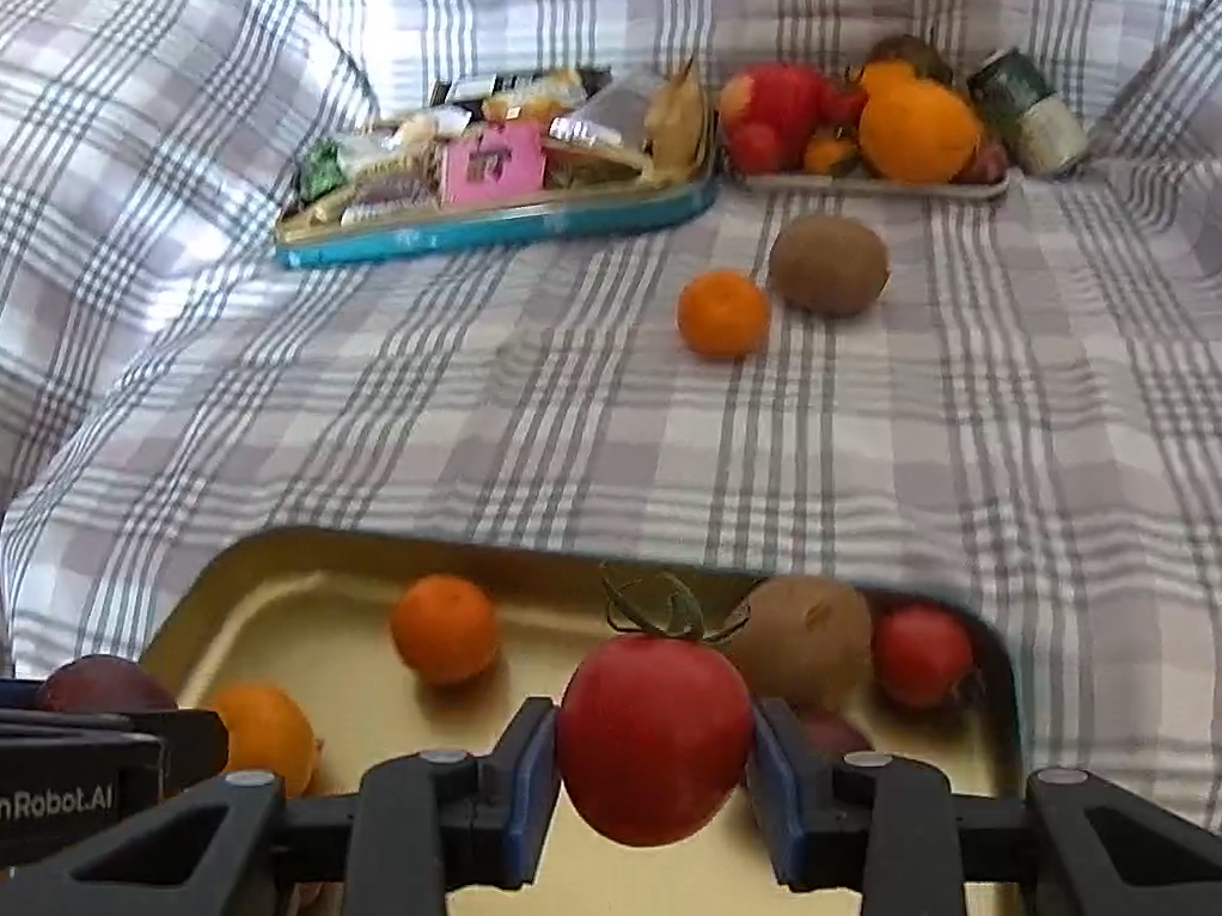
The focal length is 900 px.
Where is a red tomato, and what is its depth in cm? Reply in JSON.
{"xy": [924, 653], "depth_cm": 28.8}
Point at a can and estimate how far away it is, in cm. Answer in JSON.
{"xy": [1018, 102], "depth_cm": 54.9}
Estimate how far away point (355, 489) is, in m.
0.385
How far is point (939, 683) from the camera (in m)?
0.286
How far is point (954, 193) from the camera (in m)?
0.510
